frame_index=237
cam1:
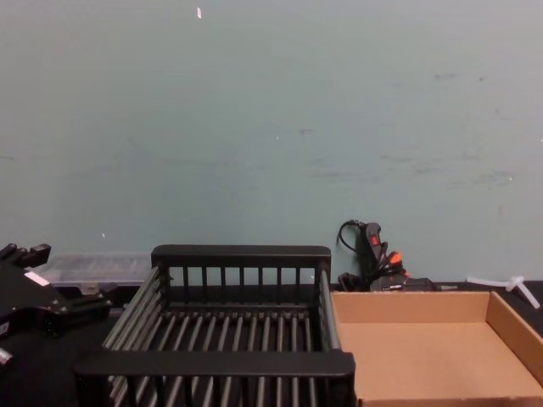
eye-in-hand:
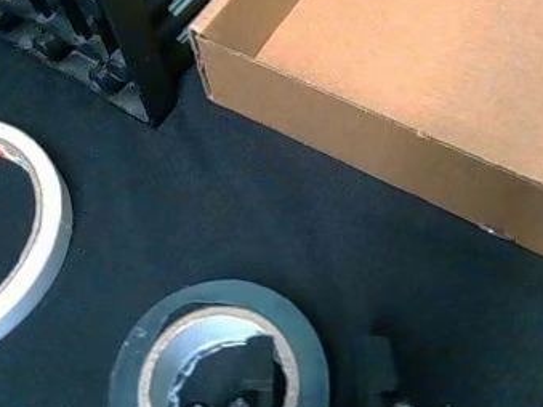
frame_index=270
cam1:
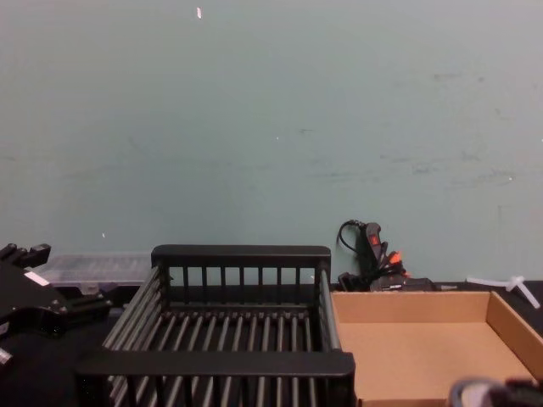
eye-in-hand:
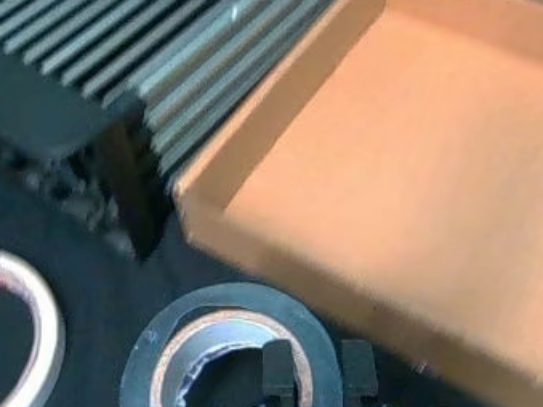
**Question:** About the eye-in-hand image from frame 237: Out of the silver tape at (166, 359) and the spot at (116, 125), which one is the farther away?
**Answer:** the spot at (116, 125)

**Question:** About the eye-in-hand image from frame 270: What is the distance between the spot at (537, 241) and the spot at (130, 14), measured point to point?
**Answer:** 26.0 cm

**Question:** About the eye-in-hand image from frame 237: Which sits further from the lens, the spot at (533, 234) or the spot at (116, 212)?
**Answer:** the spot at (116, 212)

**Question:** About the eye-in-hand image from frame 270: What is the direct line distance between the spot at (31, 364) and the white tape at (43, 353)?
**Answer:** 0.6 cm

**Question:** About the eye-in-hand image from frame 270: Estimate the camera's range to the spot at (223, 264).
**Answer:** 28.2 cm

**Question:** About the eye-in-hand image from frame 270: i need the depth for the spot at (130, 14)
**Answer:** 37.5 cm

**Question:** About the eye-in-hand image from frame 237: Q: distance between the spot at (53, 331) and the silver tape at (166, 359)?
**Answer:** 4.3 cm

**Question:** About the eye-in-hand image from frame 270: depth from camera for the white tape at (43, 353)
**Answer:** 25.2 cm

